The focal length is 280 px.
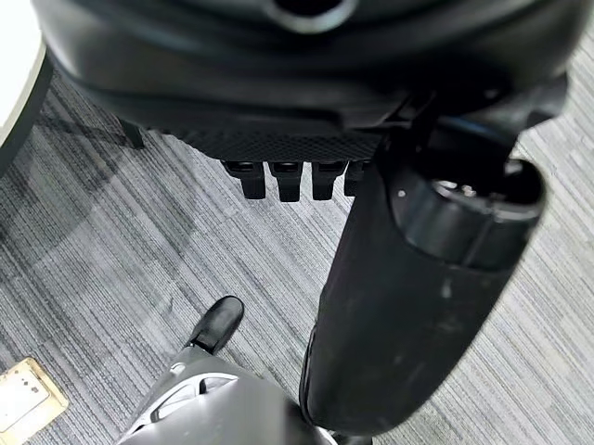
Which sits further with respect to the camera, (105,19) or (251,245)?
(251,245)

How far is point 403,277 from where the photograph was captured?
51 millimetres

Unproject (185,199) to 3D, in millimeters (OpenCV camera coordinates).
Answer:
(-280, -75, 627)

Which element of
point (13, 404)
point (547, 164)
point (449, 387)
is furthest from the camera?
point (547, 164)

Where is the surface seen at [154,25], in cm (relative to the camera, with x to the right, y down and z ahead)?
(-2.2, -2.9, 3.9)

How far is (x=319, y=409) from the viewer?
86 mm

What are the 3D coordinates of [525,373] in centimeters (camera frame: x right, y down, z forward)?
(56.0, 36.4, 72.6)

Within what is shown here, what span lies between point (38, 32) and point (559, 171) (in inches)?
52.95

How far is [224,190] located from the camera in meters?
0.655

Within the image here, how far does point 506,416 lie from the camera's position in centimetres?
68.2

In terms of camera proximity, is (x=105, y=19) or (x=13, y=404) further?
(x=13, y=404)

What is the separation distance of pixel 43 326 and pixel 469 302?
70.7 cm

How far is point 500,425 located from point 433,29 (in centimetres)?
91.8

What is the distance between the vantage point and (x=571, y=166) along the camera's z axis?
1.005 m

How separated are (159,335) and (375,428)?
1.920 ft

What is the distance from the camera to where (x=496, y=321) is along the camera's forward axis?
29.35 inches

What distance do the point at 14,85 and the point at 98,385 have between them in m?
0.499

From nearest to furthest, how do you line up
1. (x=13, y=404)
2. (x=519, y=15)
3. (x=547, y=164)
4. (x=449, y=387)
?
1. (x=519, y=15)
2. (x=13, y=404)
3. (x=449, y=387)
4. (x=547, y=164)

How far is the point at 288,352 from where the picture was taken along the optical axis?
0.604 metres

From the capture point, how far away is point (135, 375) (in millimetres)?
526

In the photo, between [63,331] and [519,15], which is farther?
[63,331]

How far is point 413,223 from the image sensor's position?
0.047m

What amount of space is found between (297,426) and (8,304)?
0.642m
